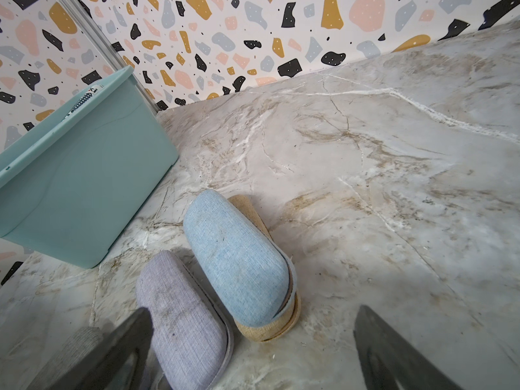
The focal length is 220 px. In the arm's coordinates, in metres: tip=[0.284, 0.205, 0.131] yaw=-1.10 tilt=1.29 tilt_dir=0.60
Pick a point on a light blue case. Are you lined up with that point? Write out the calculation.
Light blue case: pixel (236, 257)
Where the gripper would land if lowered straight down: (315, 369)
Error right in the image: about -0.039 m
Error up in the image: about 0.062 m
Image right, in the arm's axes = (cos(yaw), sin(yaw)) = (cos(-1.10), sin(-1.10)) = (0.454, -0.891)
Image up, in the arm's axes = (-sin(yaw), cos(yaw)) = (0.891, 0.454)
Move = error right * image right + error up * image up = -0.039 * (0.454, -0.891) + 0.062 * (0.891, 0.454) = (0.038, 0.063) m
Goal = tip + move = (0.284, 0.205) + (0.038, 0.063) = (0.322, 0.268) m
Length of the move = sqrt(0.038^2 + 0.063^2) = 0.074 m
Lined up (within 0.02 m)? 0.074 >= 0.02, so no
